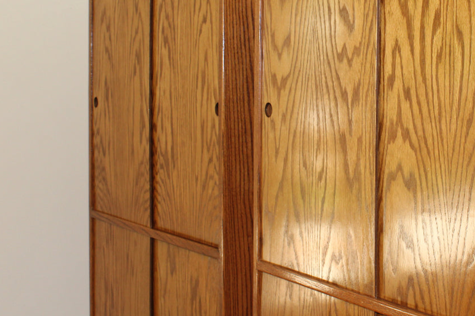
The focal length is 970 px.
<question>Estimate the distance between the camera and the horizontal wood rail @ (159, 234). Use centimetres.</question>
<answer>It's roughly 210 cm from the lens.</answer>
